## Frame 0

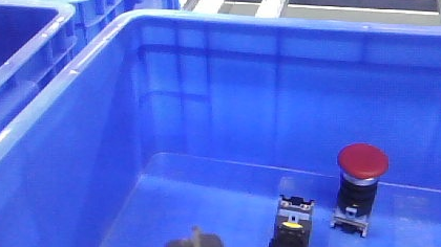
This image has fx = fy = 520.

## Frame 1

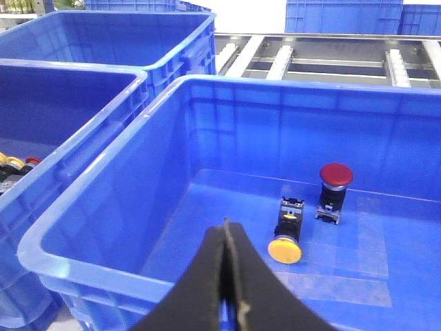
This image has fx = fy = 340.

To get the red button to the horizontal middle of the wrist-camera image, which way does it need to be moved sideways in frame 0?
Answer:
left
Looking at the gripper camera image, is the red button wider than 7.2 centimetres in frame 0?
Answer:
No.
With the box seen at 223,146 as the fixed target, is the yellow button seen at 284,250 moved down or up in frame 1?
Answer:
up
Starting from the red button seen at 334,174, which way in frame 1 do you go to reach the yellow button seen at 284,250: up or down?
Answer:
down
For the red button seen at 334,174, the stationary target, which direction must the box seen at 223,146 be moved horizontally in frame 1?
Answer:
right
